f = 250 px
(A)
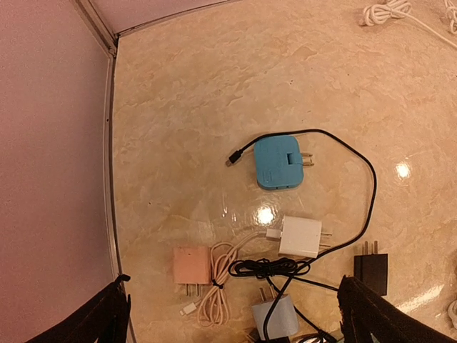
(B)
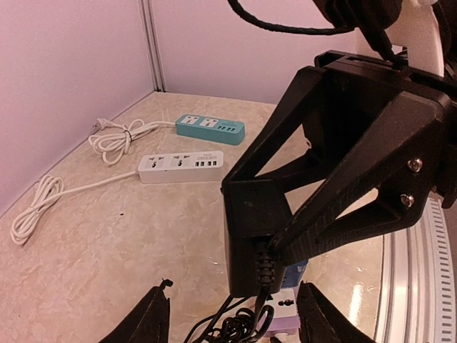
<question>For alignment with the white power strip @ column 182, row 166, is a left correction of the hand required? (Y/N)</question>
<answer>Y.</answer>
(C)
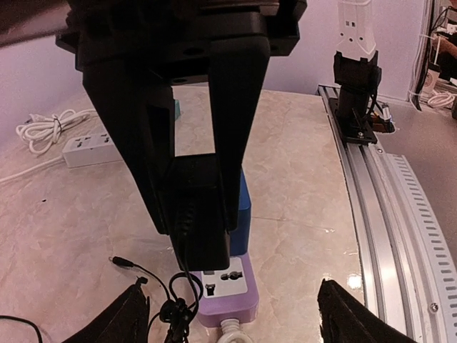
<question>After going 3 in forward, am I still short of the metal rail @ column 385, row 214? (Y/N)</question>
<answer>Y.</answer>
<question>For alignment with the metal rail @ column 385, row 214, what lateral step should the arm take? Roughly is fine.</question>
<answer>Right 8 in.</answer>
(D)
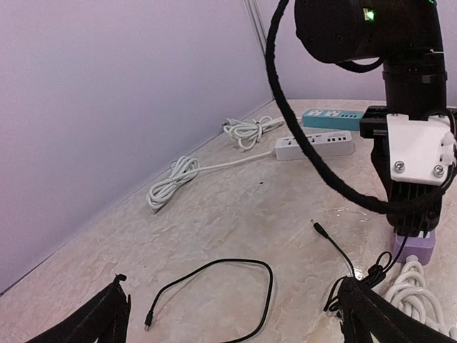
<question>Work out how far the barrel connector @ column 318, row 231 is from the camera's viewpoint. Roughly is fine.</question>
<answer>Approx. 13 in.</answer>
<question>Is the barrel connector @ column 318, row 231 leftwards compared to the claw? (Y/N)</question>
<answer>N.</answer>
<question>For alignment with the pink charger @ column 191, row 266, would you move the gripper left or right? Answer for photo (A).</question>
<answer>Left.</answer>
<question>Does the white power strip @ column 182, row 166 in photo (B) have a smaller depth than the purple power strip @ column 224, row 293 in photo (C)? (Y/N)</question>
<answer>N.</answer>
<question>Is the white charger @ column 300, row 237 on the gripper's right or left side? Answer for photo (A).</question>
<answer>Right.</answer>
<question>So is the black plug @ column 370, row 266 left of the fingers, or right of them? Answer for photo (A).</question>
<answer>Right.</answer>
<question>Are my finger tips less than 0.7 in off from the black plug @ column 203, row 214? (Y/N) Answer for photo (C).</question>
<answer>N.</answer>
